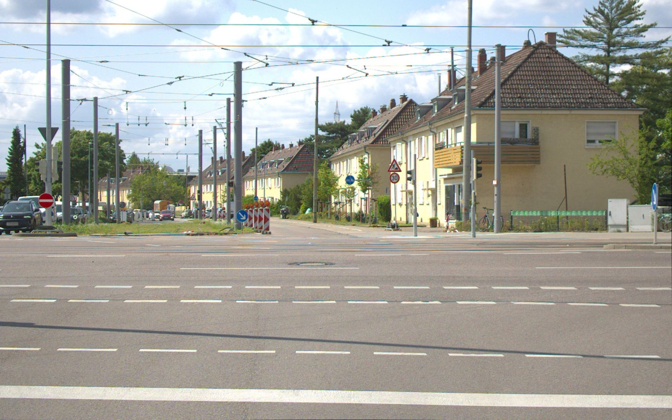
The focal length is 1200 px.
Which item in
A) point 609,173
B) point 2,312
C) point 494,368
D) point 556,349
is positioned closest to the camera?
point 494,368

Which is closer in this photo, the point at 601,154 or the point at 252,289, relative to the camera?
the point at 252,289

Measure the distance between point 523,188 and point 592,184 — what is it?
3.72 meters

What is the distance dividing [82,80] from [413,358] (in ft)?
169

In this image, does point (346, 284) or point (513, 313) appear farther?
point (346, 284)

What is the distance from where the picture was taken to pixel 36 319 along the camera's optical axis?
13224 mm

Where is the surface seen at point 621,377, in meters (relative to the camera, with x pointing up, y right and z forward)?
(-1.43, 2.43, 10.11)

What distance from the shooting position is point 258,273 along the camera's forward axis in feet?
62.4

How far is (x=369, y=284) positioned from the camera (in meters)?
17.6

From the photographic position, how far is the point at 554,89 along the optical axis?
6406 centimetres

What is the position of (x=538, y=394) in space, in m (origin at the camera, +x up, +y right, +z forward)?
(-1.45, 1.58, 9.25)

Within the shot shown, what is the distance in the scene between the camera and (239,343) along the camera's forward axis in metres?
11.5

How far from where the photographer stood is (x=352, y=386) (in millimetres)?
9291

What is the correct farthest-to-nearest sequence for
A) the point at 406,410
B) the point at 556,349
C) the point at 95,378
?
the point at 556,349 → the point at 95,378 → the point at 406,410

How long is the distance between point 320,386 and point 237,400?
864mm

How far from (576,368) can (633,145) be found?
140 ft

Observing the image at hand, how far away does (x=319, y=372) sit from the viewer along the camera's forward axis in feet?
33.0

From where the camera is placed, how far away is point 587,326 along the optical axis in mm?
13233

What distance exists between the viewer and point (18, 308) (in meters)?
14.3

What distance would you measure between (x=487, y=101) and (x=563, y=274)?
4668 centimetres

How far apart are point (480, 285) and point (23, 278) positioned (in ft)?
22.8

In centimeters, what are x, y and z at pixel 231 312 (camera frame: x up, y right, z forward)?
(-125, -121, 1413)

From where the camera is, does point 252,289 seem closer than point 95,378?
No
